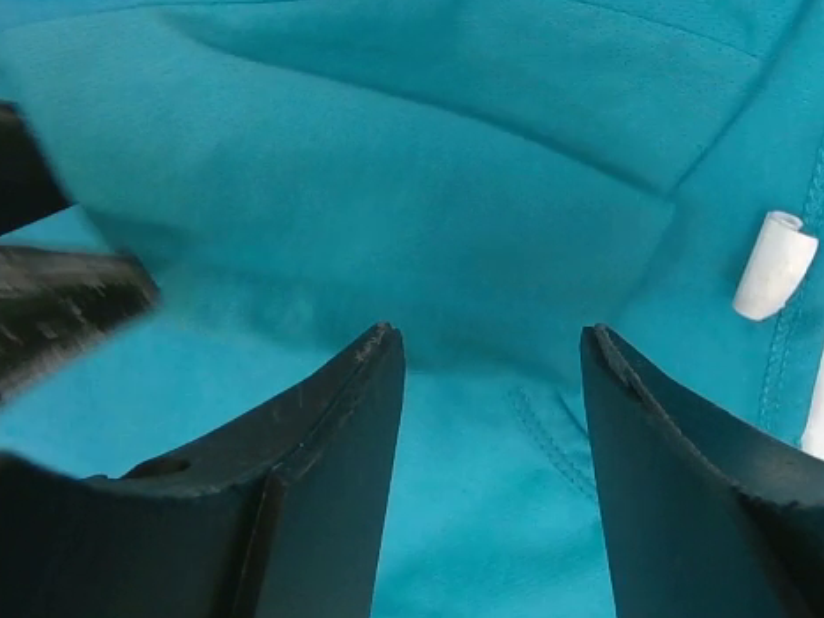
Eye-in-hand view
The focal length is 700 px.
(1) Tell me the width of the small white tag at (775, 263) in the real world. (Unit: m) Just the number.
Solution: 0.013
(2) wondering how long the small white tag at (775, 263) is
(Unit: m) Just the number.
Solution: 0.027
